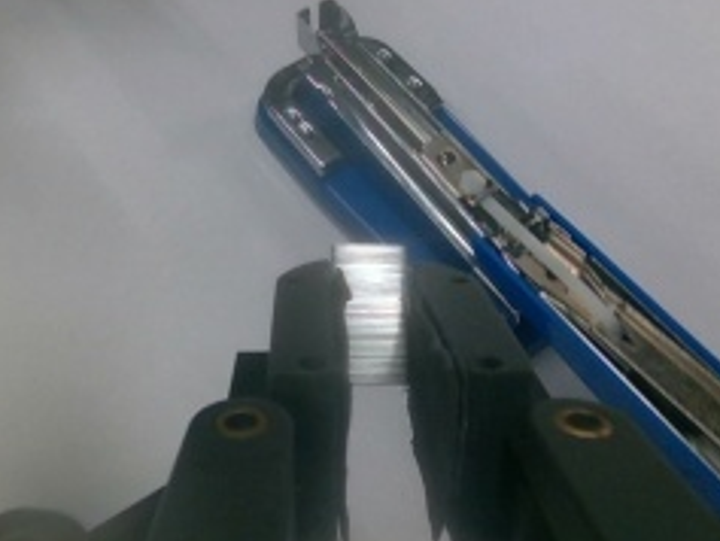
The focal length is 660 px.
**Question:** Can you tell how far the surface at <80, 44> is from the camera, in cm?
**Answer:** Roughly 27.1 cm

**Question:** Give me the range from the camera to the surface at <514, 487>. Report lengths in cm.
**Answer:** Roughly 7.5 cm

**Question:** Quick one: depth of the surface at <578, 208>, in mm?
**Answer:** Roughly 232 mm

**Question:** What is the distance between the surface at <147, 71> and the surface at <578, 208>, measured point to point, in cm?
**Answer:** Roughly 17.5 cm

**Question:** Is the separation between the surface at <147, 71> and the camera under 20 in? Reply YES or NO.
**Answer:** YES

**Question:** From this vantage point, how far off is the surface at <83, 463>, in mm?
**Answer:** Roughly 185 mm

